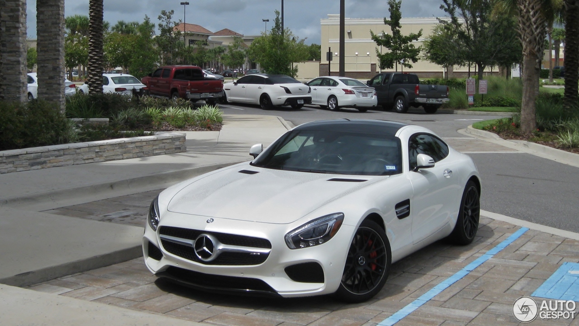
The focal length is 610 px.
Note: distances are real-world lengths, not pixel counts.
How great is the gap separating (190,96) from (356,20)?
52.7 metres

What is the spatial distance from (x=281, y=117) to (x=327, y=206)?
723 inches

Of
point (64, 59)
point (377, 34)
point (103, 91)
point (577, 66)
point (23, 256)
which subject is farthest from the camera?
point (377, 34)

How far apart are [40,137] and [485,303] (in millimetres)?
8730

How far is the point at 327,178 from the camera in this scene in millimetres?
5598

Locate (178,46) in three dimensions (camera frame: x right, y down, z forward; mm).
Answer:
(-7449, -7813, 40938)

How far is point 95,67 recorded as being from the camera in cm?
2141

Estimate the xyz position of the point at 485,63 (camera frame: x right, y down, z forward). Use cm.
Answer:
(1186, -605, 3700)

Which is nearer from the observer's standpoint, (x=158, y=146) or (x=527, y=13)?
(x=158, y=146)

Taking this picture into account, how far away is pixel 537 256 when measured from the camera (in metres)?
6.40

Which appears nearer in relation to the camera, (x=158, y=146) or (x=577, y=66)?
(x=158, y=146)

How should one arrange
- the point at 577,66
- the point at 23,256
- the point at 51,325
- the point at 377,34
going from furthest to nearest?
the point at 377,34, the point at 577,66, the point at 23,256, the point at 51,325

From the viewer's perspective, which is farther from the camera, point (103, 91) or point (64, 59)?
point (103, 91)

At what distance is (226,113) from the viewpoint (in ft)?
82.9

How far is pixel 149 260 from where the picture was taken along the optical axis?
205 inches

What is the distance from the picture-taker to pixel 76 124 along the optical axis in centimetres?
1309

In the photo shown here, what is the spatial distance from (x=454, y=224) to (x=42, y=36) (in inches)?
478

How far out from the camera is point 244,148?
1420 centimetres

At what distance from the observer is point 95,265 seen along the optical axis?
589cm

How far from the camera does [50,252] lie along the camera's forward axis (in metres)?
5.96

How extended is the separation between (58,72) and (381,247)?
40.6 ft

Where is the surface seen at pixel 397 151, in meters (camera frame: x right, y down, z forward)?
(1.08, -0.12, 6.10)

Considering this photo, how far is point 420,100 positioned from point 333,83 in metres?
3.92
